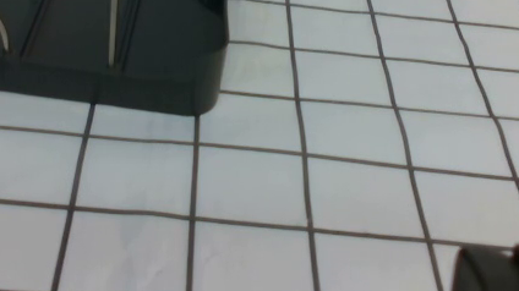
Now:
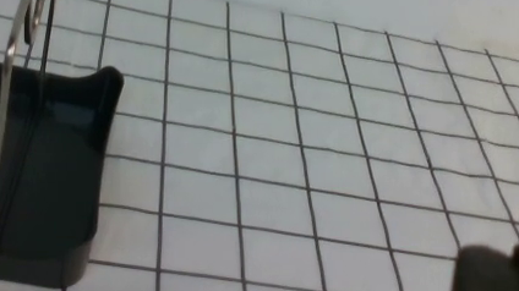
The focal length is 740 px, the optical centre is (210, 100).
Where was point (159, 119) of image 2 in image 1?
out of view
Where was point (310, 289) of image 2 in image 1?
[474, 113]
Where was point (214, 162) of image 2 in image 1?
[345, 0]
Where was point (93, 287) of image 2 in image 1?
[229, 115]
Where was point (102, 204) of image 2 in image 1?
[229, 35]
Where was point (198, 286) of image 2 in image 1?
[345, 113]
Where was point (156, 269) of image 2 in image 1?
[294, 98]
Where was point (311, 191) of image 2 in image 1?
[459, 24]
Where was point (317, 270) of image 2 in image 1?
[480, 97]
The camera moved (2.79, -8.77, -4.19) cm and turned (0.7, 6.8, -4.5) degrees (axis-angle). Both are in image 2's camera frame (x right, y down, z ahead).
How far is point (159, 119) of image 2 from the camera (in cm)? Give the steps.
Same point in image 1: out of view, so can't triangulate
Depth by eye ≈ 49.3 cm
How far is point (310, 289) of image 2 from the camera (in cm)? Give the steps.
Same point in image 1: (474, 113)
Lens distortion: small
Without the rotation = (474, 113) rotated by (-0.7, -6.8, 4.5) degrees = (377, 138)
Parallax in y = 138 - 289 = -151 px
Pixels from centre = 138 - 100 = 38 px
Depth = (focal length * move down - pixels from centre * move ahead) / parallax = (740 * (-8.77) - 38 * (-4.19)) / (-151) = (-6489.8 - (-159.22)) / (-151) = -6330.58 / (-151) = 41.9 cm
